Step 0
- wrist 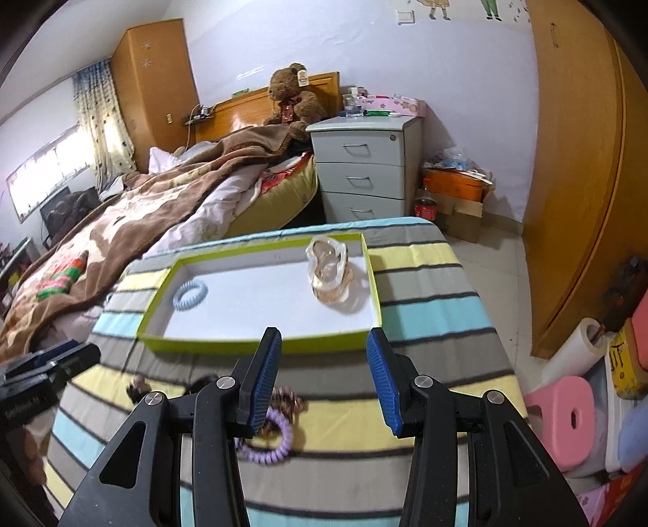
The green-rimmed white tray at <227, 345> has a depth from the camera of 0.22 m.
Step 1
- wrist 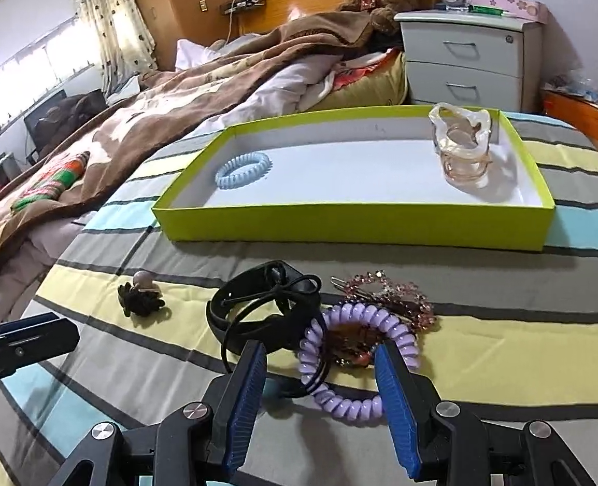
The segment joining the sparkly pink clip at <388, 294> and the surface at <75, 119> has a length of 2.56 m.
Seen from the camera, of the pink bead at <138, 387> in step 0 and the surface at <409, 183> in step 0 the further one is the surface at <409, 183> in step 0.
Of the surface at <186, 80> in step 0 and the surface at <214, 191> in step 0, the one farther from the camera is the surface at <186, 80> in step 0.
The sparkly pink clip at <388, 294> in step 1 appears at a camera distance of 0.15 m.
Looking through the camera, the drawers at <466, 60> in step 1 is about 0.72 m away.
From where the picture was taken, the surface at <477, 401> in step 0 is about 0.07 m away.
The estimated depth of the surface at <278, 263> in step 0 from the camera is 0.34 m.
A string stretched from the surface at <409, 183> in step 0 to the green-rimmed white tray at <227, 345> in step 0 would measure 0.97 m.
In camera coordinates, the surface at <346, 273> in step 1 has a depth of 0.18 m.
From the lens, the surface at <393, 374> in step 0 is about 0.08 m away.
